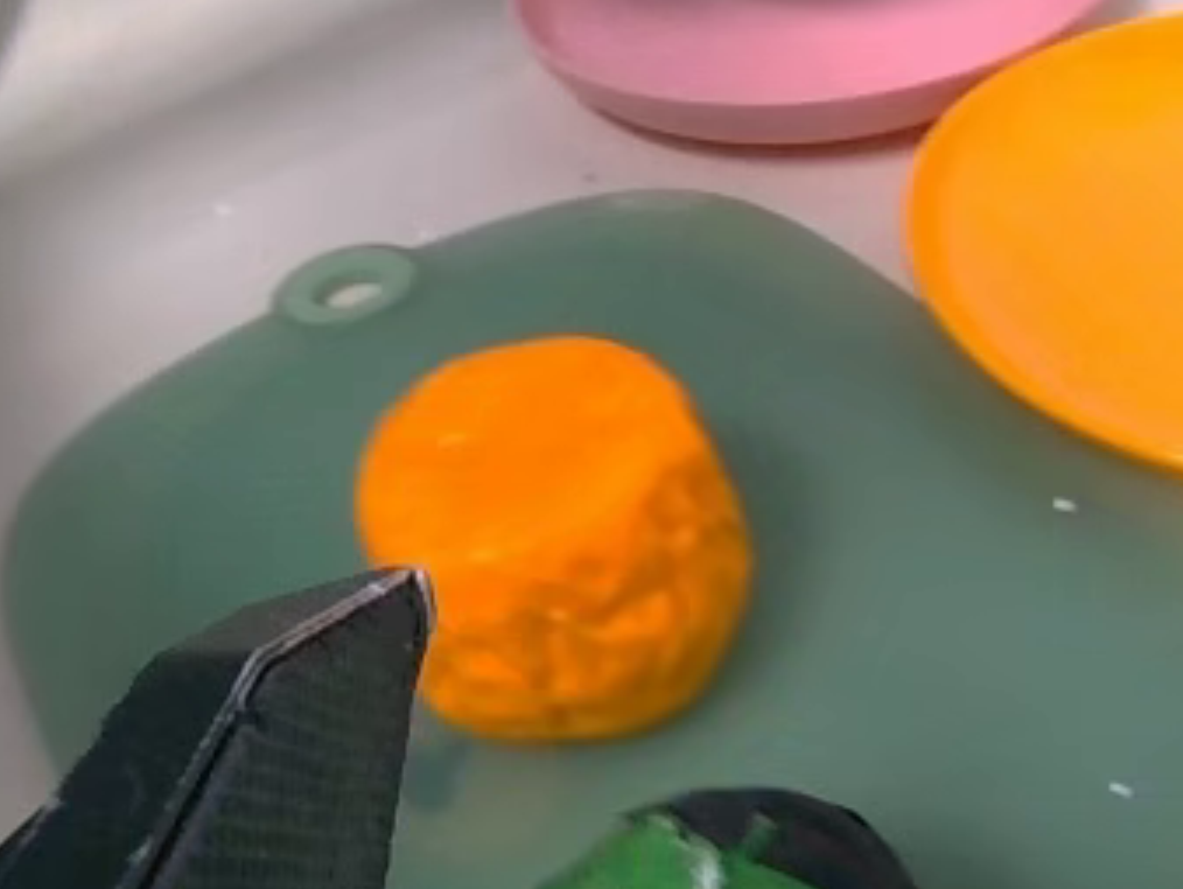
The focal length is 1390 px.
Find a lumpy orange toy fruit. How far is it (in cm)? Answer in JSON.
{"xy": [547, 477], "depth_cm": 22.4}
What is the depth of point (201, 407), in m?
0.34
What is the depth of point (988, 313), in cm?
32.5
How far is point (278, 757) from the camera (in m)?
0.07
